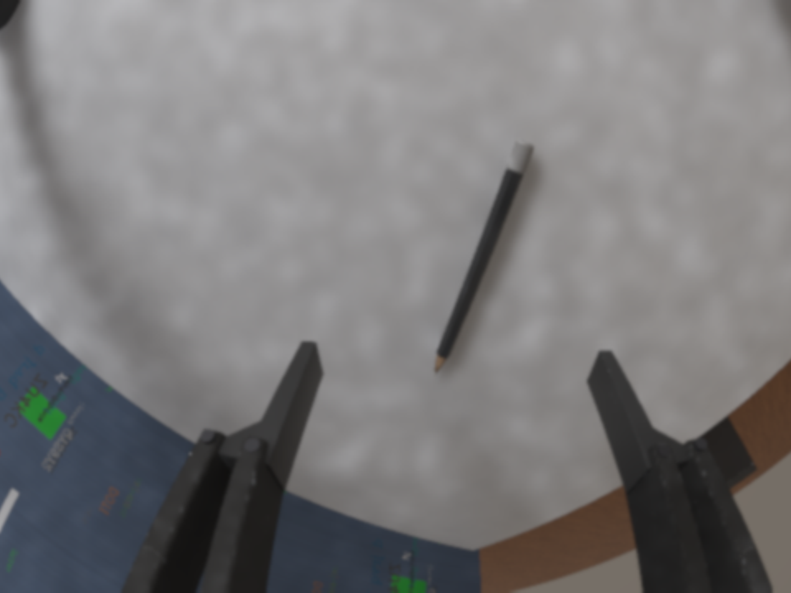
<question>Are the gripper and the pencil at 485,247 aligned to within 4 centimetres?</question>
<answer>yep</answer>
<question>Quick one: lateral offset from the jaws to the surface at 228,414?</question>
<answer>17.2 centimetres left</answer>
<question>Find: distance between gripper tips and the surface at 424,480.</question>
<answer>20.5 centimetres</answer>
